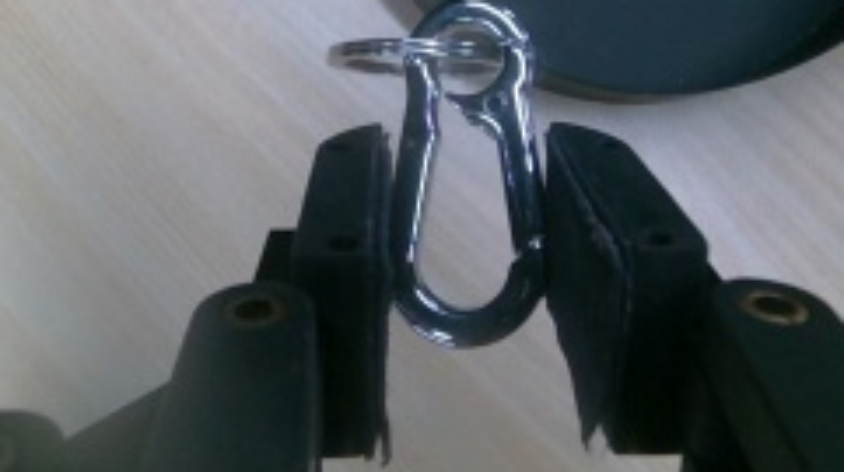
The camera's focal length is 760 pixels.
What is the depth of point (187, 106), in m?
0.210
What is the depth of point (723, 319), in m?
0.069
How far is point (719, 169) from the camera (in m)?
0.206
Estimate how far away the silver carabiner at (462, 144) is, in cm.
10.0
